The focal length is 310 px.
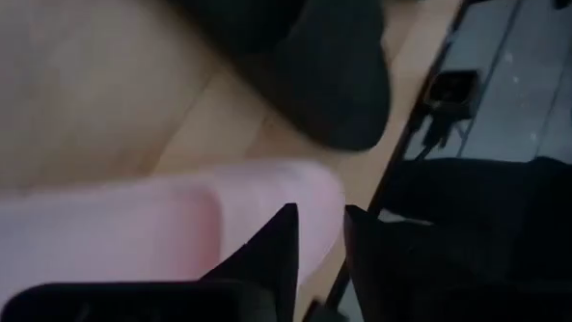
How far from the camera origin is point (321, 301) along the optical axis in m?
0.28

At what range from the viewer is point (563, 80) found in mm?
3237

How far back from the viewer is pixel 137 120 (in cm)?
17.4

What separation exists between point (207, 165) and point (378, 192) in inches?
7.39

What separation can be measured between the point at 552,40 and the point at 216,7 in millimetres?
3941

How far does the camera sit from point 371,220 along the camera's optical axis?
3.53 inches

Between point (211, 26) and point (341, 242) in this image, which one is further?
point (341, 242)

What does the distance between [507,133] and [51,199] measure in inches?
123.86

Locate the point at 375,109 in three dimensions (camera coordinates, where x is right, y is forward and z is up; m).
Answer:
(0.071, 0.245, 0.040)

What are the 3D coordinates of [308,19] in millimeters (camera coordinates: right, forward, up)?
(11, 151, 68)

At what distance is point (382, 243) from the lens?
7.4 cm

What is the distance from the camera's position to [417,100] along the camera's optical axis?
0.34 m

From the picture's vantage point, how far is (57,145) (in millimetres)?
154

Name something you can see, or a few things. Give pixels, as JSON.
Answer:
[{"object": "pink slide", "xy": [127, 223]}]

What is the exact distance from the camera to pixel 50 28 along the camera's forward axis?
14.7 centimetres

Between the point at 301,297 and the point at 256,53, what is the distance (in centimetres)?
20.8

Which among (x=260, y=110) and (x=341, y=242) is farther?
(x=341, y=242)
